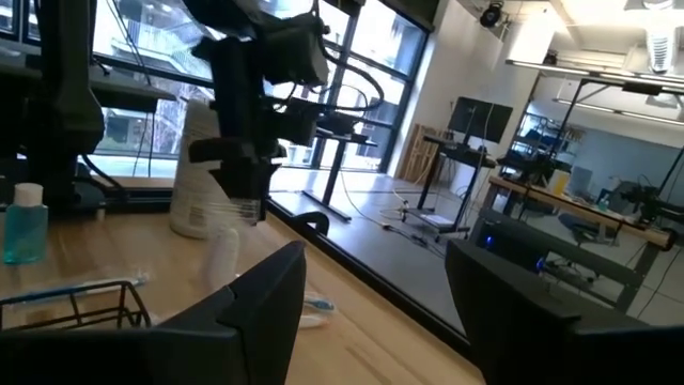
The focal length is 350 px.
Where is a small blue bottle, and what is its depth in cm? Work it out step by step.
Location: (25, 247)
Endpoints: (24, 262), (28, 183)
Size in the image = √((28 - 24)² + (262 - 183)²) = 79 px
Actual size ≈ 9.2 cm
Depth = focal length × actual size / size in the image = 350 × 9.2 / 79 = 40.8 cm
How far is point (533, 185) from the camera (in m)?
2.988
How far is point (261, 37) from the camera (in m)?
0.366
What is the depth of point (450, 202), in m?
4.307
